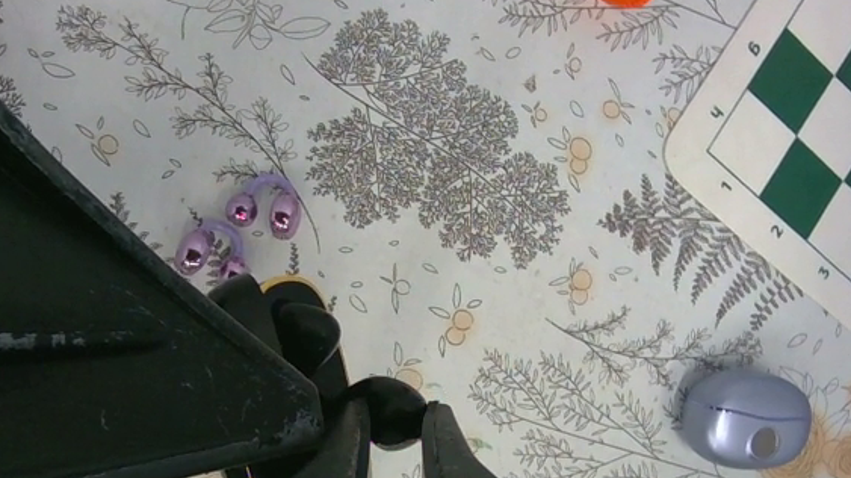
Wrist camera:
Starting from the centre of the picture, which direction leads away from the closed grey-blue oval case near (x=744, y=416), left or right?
left
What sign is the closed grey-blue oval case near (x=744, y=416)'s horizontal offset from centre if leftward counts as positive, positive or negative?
negative
